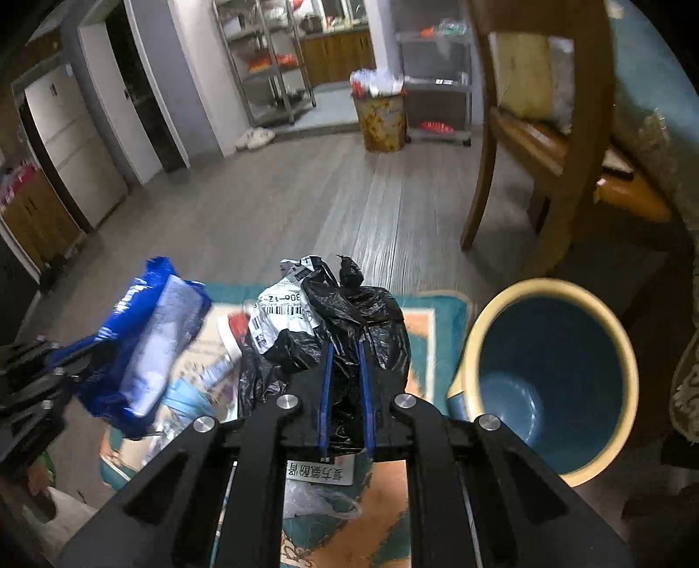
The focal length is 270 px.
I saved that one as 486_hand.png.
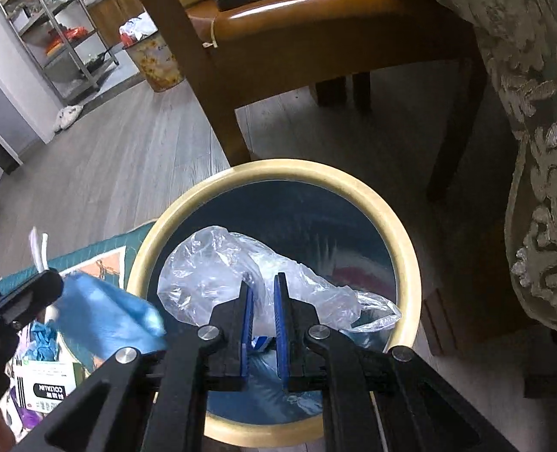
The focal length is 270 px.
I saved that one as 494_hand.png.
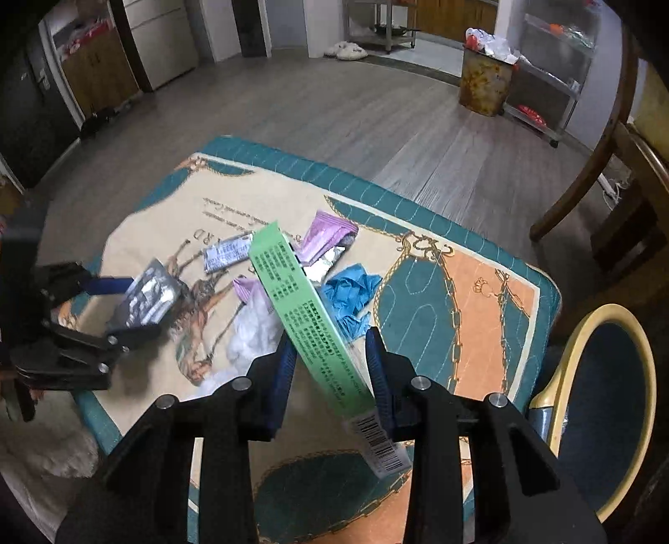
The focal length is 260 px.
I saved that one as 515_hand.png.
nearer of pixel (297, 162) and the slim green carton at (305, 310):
The slim green carton at (305, 310).
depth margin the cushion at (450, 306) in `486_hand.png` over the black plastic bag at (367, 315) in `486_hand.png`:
19.2 centimeters.
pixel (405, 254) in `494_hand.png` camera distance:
18.8 centimeters.
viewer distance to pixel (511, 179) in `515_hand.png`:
61.2 centimeters.
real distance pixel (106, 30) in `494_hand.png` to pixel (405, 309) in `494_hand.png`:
359.9 centimeters.
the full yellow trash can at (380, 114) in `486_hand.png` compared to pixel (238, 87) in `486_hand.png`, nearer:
The full yellow trash can at (380, 114) in `486_hand.png`.
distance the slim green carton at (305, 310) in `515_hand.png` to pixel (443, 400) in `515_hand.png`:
5.9 centimeters.
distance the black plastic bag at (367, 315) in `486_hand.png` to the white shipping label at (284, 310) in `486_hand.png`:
5.0 centimeters.
